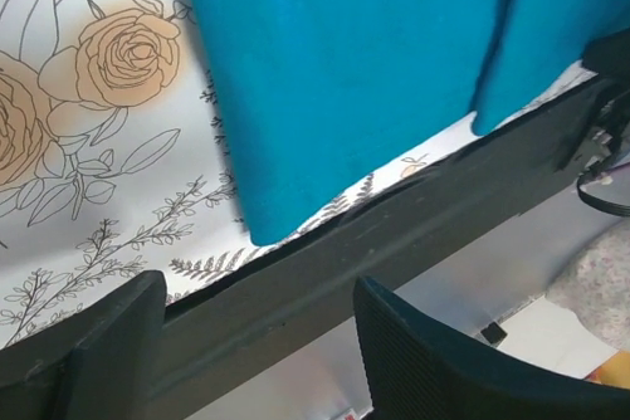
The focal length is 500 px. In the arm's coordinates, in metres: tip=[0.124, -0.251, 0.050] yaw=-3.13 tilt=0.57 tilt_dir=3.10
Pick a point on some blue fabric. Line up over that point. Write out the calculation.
Blue fabric: at (351, 28)
Spot straight below the gripper: (195, 201)
Gap right in the image ≈ 0.056 m
Gap up in the image ≈ 0.049 m
Image right, in the arm's axes = (cos(yaw), sin(yaw)) = (cos(-3.13), sin(-3.13)) = (-1.000, -0.012)
Image up, in the arm's axes = (-sin(yaw), cos(yaw)) = (0.012, -1.000)
Move = gap right · image right + gap up · image up = 0.056 · (-1.000, -0.012) + 0.049 · (0.012, -1.000) = (-0.055, -0.050) m
Goal = tip + move = (0.124, -0.251) + (-0.055, -0.050) = (0.069, -0.301) m
Distance to move = √((-0.055)² + (-0.050)²) = 0.074 m
Lined up before moving (within 0.02 m)? 0.074 ≥ 0.02, so no
